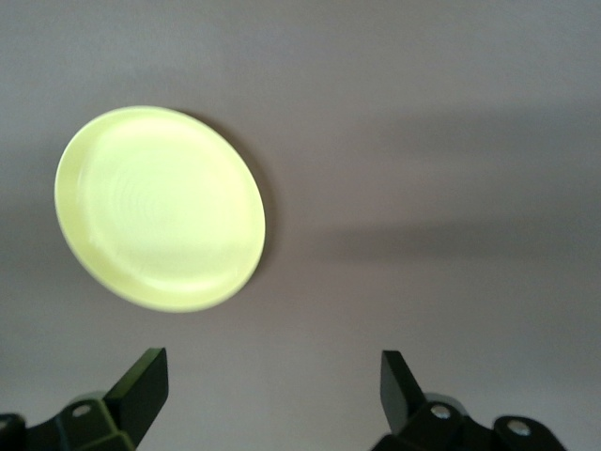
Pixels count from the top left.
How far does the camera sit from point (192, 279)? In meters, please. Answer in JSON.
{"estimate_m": 0.351}
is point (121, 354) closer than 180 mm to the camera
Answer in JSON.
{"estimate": false}
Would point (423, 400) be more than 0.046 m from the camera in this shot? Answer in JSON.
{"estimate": true}
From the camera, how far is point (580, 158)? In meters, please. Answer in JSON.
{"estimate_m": 0.289}
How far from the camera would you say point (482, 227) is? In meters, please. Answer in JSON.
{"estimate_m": 0.316}
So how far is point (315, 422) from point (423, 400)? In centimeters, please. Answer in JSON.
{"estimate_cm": 34.2}
